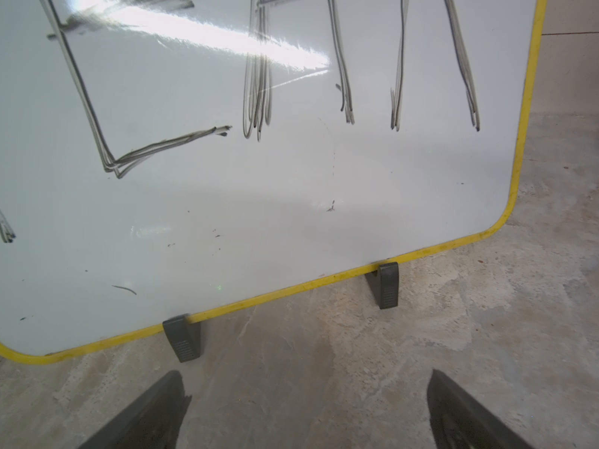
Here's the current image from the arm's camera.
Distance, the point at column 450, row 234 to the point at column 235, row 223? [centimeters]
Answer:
14.4 cm.
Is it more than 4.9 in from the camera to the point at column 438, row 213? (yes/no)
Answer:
Yes.
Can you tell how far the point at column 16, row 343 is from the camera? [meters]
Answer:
0.153 m.
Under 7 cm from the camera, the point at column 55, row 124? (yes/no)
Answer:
No.
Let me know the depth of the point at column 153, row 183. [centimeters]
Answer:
13.2 cm.
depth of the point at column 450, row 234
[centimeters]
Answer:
17.2 cm.
